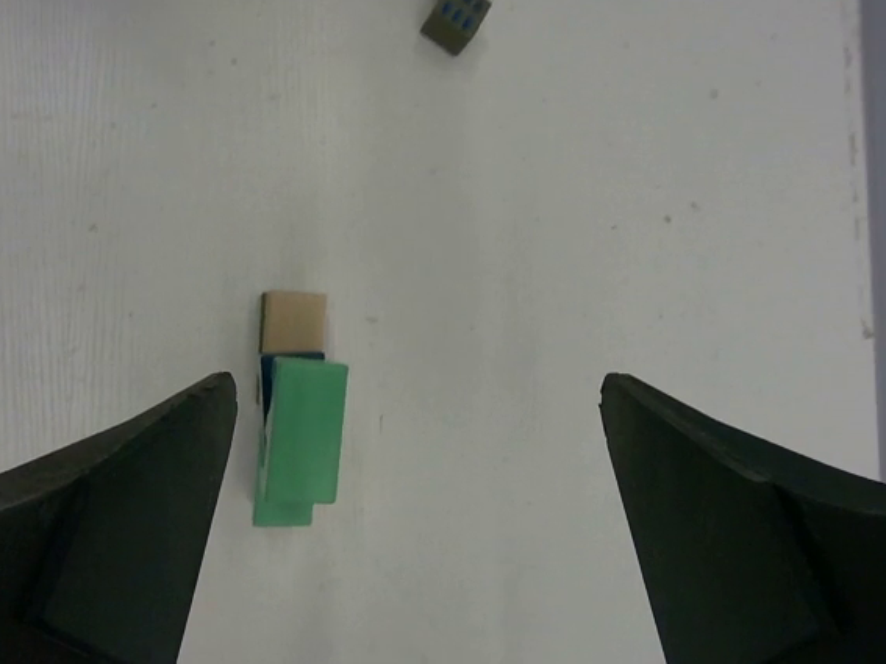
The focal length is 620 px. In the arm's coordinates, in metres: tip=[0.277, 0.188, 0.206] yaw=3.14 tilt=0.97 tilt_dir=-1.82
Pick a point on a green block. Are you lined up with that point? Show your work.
Green block: pixel (300, 422)
Spot straight below the gripper: (317, 352)
Error right in the image: about -0.015 m
Error up in the image: about -0.027 m
Image right, in the arm's axes = (cos(yaw), sin(yaw)) = (cos(3.14), sin(3.14)) = (-1.000, 0.002)
Image up, in the arm's axes = (-sin(yaw), cos(yaw)) = (-0.002, -1.000)
Move = error right * image right + error up * image up = -0.015 * (-1.000, 0.002) + (-0.027) * (-0.002, -1.000) = (0.015, 0.027) m
Target = tip + move = (0.277, 0.188) + (0.015, 0.027) = (0.292, 0.215) m
Distance to move = sqrt(0.015^2 + 0.027^2) = 0.031 m
Lined up (within 0.02 m)? 0.031 >= 0.02, so no
